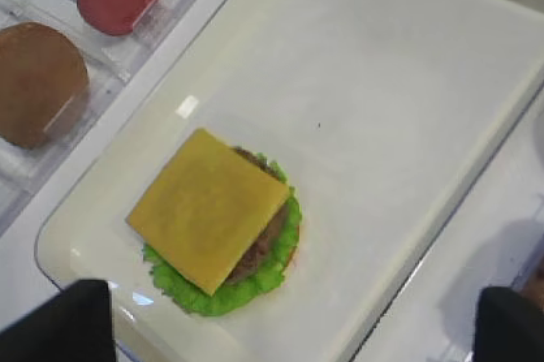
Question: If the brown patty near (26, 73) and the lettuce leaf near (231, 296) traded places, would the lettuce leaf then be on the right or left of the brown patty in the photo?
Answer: left

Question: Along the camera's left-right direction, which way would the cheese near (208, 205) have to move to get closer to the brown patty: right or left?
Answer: left

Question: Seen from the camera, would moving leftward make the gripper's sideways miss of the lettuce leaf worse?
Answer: no

